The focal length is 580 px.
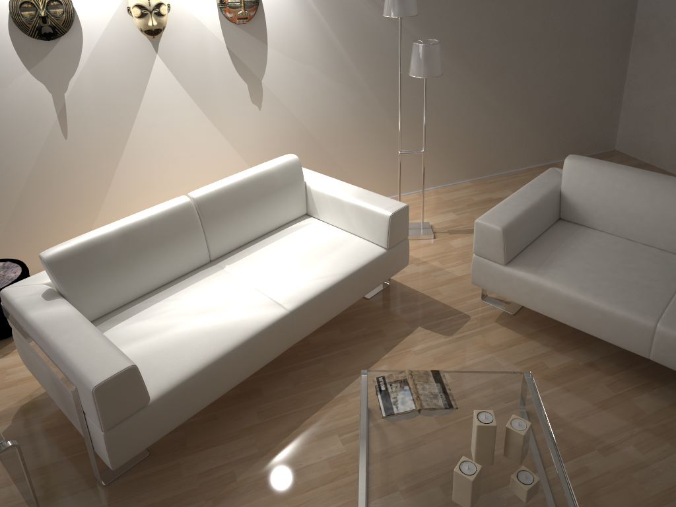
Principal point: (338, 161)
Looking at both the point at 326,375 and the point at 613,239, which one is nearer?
the point at 326,375

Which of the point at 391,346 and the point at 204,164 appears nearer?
the point at 391,346

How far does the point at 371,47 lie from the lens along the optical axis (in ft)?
13.0

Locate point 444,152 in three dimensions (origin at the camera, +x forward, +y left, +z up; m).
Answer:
(4.51, -0.83, 0.06)

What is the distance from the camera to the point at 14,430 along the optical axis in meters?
2.50

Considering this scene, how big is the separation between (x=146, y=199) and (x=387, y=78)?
1.83m

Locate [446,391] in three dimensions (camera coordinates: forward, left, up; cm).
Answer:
(225, -42, -89)

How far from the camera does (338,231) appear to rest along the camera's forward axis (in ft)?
10.6

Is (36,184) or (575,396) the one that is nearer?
(575,396)

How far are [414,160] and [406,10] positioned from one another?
1.43 m

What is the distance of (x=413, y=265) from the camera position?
358cm

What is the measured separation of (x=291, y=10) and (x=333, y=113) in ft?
2.52

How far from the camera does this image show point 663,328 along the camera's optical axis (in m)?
2.41

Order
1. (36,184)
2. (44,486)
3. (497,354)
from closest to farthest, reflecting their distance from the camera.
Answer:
1. (44,486)
2. (497,354)
3. (36,184)

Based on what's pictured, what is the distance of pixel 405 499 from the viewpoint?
1.87 metres

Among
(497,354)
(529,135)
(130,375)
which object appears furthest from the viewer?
(529,135)

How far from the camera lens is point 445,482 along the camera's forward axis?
6.31 ft

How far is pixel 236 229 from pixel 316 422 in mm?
1049

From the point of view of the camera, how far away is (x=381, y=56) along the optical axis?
4.02 metres

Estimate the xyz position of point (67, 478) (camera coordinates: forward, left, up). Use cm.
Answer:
(227, 106, -125)

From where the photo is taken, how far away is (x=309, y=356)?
2.87 meters

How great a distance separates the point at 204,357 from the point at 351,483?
0.75m

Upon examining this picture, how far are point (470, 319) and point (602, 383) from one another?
692 mm
